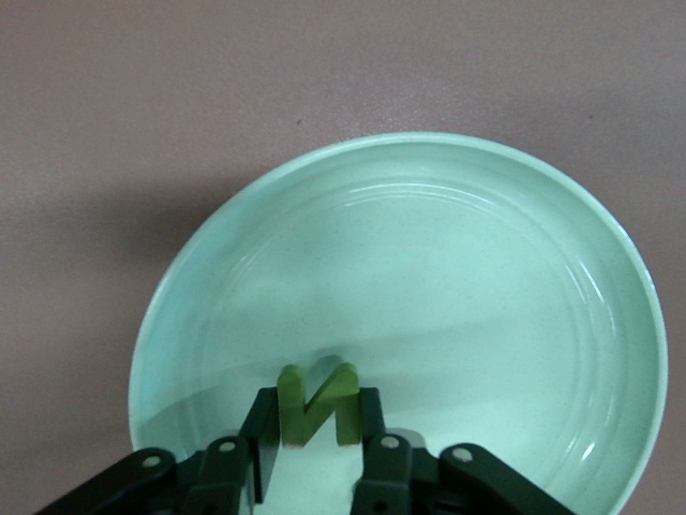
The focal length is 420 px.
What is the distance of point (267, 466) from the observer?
0.14m

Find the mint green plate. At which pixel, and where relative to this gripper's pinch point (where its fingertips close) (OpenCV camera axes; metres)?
[482, 278], offset (0.066, -0.052, 0.002)

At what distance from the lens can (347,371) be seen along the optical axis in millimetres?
153

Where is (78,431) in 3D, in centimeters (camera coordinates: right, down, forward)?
(-10.8, 7.0, 16.7)

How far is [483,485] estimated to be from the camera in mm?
96

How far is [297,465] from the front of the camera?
174mm

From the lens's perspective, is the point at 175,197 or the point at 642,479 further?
the point at 642,479

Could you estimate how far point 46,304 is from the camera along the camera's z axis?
15.7 cm

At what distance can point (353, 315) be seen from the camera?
0.542 feet

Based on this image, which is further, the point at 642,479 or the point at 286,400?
the point at 642,479

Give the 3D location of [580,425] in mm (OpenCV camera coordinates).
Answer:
(101, 71, 176)

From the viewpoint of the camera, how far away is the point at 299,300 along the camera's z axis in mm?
162

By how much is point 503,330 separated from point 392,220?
0.07 m

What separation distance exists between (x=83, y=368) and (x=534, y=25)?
21.8 centimetres

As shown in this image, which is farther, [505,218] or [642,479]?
[642,479]

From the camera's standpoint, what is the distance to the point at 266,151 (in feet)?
0.51

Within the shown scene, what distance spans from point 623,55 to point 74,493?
0.740ft
